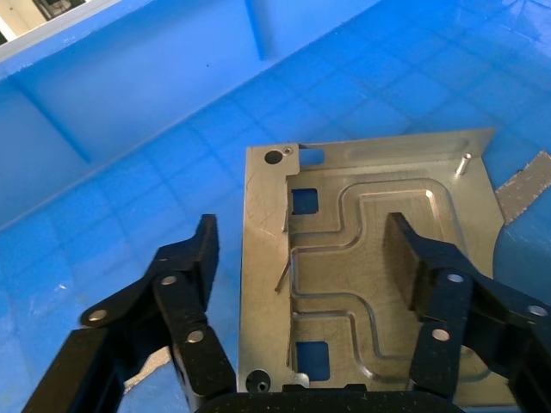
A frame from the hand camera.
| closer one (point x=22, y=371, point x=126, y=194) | point x=22, y=371 |
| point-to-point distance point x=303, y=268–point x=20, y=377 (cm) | 16 |
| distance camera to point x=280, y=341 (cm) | 15 |
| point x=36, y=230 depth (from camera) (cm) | 25 |
